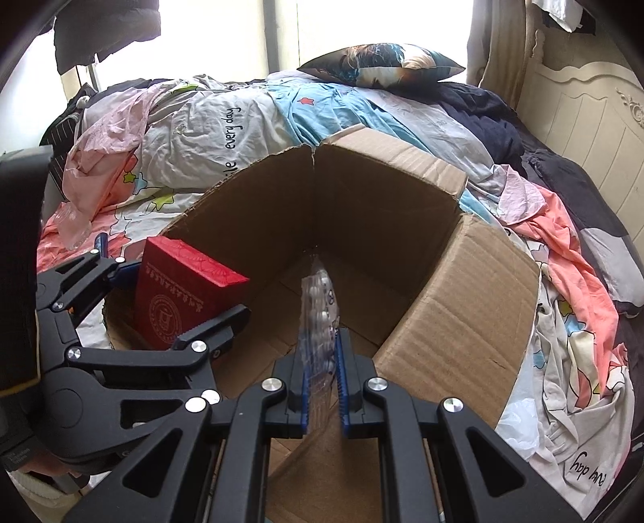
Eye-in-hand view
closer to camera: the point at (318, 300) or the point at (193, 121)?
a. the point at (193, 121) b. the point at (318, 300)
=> b. the point at (318, 300)
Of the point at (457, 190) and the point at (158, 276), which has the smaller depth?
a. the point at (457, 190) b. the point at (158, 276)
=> b. the point at (158, 276)
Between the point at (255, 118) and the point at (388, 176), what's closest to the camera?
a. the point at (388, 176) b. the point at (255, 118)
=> a. the point at (388, 176)
